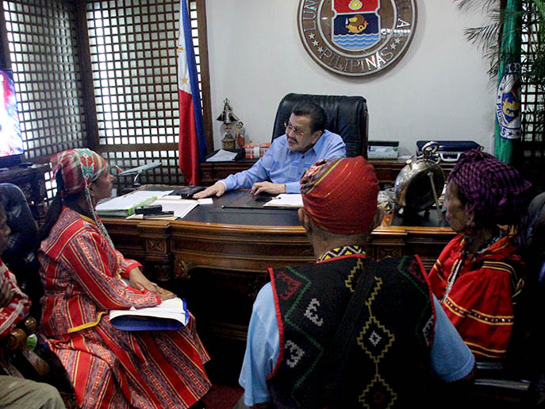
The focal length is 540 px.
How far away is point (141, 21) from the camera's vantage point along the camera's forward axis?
477 centimetres

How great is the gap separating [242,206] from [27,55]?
2.74 m

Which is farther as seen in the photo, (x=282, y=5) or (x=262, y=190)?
(x=282, y=5)

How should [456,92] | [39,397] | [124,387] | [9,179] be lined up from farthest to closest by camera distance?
[456,92] → [9,179] → [124,387] → [39,397]

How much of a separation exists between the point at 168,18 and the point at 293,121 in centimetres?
218

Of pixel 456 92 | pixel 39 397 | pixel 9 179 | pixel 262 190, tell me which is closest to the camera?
pixel 39 397

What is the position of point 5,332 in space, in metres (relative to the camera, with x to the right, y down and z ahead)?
(-0.83, 0.40, 1.70)

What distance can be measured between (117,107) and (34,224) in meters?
3.16

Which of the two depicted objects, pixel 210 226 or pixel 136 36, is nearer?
pixel 210 226

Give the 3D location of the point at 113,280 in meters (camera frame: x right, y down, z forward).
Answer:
(-0.59, 0.28, 2.01)

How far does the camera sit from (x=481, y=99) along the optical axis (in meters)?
4.19

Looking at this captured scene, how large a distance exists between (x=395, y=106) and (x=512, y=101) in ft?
3.04

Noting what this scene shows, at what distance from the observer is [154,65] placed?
4.84 metres

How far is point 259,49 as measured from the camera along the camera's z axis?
4.61 m

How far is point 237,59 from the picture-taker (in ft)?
15.4

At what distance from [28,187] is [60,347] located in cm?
208

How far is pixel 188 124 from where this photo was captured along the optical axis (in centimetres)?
458

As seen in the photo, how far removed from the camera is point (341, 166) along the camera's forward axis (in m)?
1.09

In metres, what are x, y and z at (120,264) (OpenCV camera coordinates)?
(-0.64, 0.25, 2.29)

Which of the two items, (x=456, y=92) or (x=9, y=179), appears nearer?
(x=9, y=179)

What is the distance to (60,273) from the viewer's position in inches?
77.7

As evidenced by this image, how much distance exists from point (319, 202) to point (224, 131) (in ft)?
12.6

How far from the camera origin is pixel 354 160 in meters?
1.11
